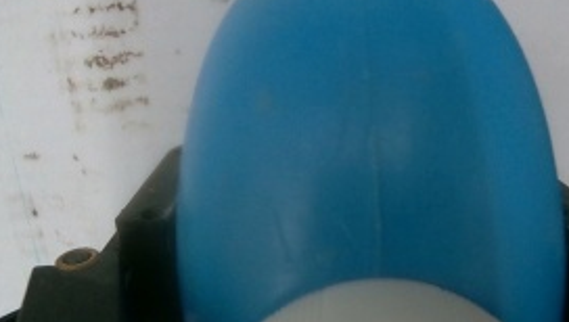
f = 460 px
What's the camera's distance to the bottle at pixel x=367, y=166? 68mm
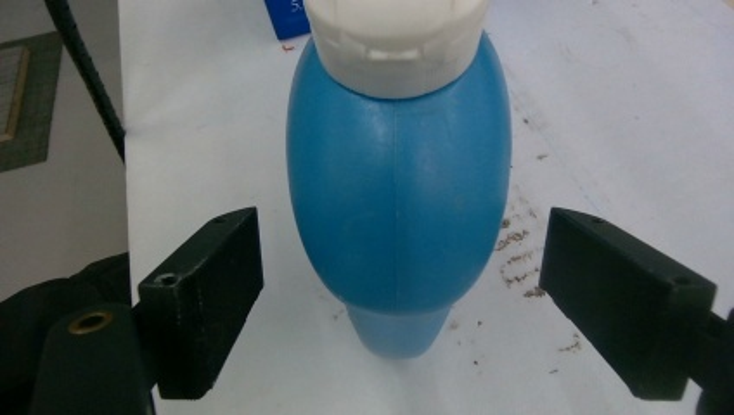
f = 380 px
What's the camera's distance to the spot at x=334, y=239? 81mm
